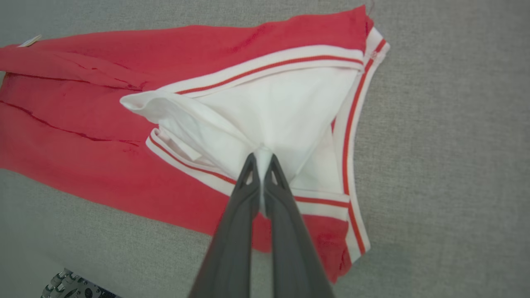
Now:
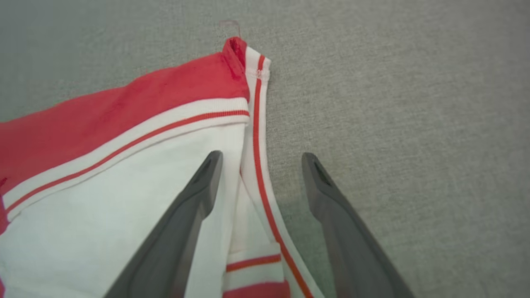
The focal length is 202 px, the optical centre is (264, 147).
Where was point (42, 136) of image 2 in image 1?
[169, 57]
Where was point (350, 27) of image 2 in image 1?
[473, 30]
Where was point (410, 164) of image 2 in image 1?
[474, 172]
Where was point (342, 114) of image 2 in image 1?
[434, 112]
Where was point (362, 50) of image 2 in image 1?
[475, 57]
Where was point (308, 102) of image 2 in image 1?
[407, 92]
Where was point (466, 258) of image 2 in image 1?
[484, 253]
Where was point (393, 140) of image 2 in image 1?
[469, 148]
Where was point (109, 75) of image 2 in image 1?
[229, 14]
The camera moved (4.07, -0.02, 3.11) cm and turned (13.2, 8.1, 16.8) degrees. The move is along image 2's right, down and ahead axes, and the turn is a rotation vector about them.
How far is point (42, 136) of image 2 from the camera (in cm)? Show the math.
In image 1: (169, 57)
Lens distortion: too large to triangulate
Depth by eye ≈ 13.9 cm
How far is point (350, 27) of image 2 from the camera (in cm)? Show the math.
In image 1: (473, 30)
Lens distortion: too large to triangulate
Depth by eye ≈ 14.0 cm
